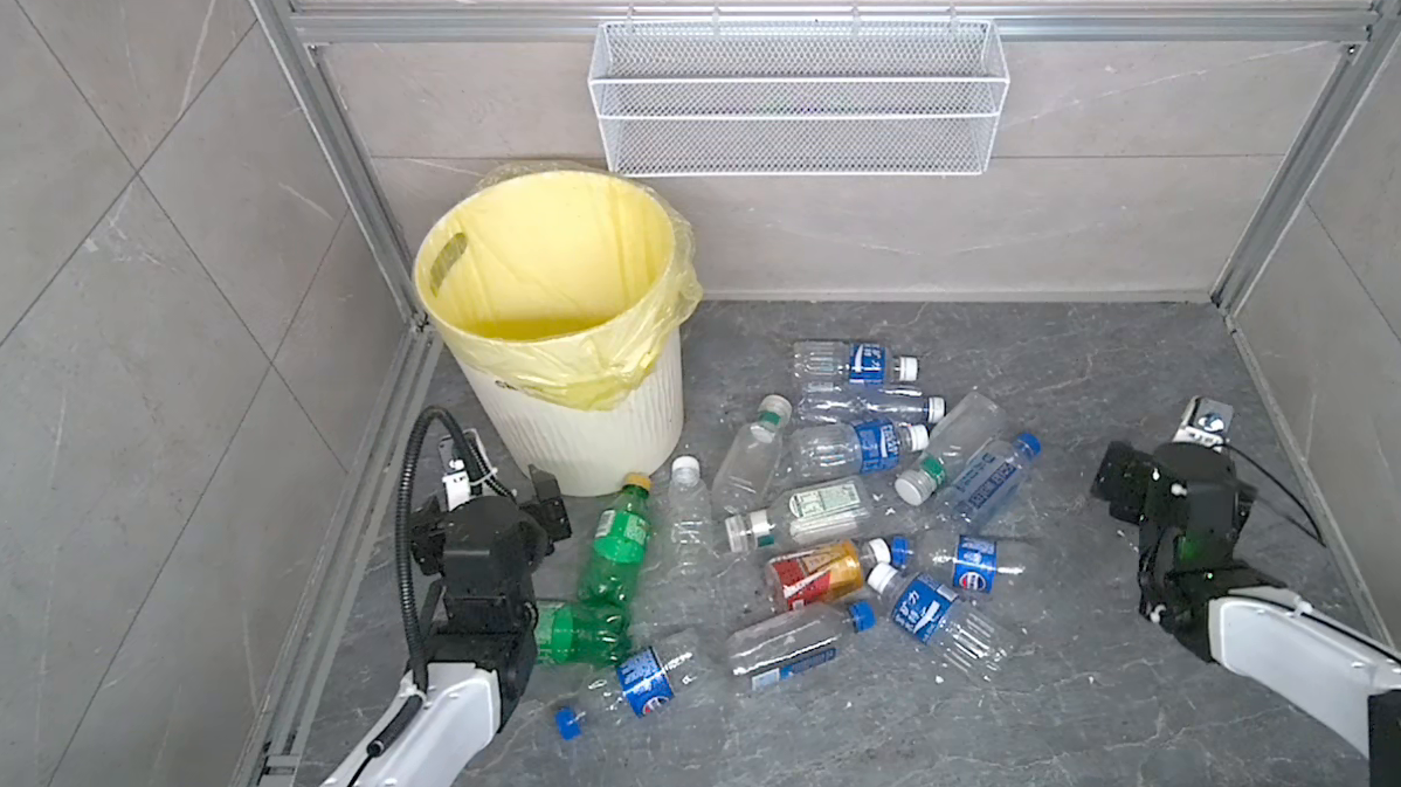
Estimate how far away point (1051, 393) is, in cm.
113.1
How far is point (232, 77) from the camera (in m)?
0.865
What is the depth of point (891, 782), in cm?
82.4
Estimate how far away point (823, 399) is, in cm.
107.6
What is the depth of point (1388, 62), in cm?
96.0
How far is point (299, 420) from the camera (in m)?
1.002
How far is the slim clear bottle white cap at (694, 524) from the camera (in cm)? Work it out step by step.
Opposite edges: (694, 457), (694, 591)
Actual size ≈ 16.3 cm
Apparent size = 591 − 457 = 134 px
Focal length ≈ 850 px
Distance = focal length × actual size ÷ apparent size = 850 × 16.3 ÷ 134 = 103.4 cm
